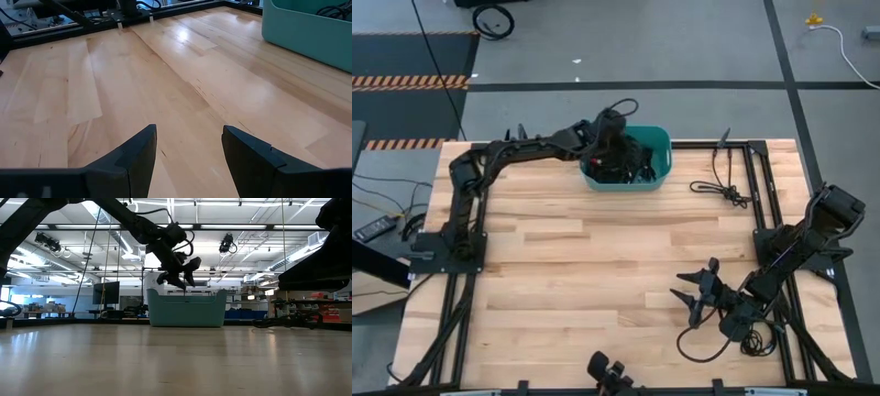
**To center the gripper on the bin near x=308, y=27, go left or right? Answer in JSON.**
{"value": "right"}

**Suppose you drive the end effector forward by 130mm. Would you still come up short of the bin near x=308, y=27? Answer in JSON.**
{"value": true}

